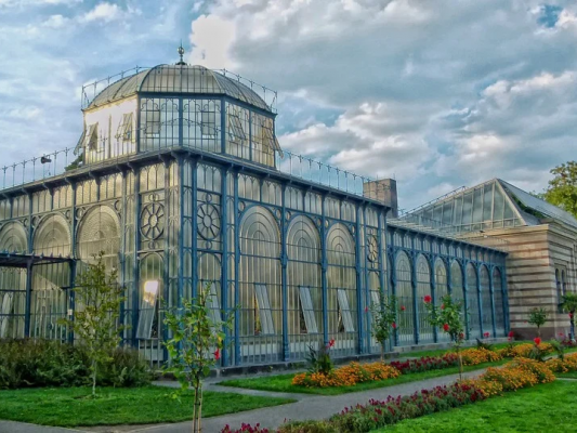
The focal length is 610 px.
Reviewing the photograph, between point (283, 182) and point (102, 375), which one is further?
point (283, 182)

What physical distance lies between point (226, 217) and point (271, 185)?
407 centimetres

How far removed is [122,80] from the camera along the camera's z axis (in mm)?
35159

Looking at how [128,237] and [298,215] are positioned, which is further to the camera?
[298,215]

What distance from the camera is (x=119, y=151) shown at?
3269cm

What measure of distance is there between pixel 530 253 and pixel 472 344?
517 inches

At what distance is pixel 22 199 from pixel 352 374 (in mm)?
21163

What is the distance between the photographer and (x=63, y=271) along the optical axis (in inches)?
1205

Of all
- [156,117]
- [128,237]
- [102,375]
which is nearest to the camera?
[102,375]

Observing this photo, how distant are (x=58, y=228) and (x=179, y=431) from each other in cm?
2041

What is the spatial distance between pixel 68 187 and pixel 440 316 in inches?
762

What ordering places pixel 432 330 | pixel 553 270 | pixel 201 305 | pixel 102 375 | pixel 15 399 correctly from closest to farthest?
1. pixel 201 305
2. pixel 15 399
3. pixel 102 375
4. pixel 432 330
5. pixel 553 270

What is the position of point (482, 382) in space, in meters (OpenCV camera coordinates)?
(6.27, 5.38, 19.70)

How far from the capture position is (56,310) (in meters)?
30.7

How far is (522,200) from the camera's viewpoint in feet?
204

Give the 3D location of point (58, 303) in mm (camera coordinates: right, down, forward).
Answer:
(-11632, 4415, 30693)

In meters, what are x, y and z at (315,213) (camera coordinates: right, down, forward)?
(1.50, -0.15, 33.67)

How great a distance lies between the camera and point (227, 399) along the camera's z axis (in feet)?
59.6

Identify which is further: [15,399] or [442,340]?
[442,340]

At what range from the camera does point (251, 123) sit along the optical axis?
34.5 m

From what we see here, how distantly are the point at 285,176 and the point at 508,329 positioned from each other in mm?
36827

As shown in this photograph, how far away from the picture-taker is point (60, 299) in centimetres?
3071

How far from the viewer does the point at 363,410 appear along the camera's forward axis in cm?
1478
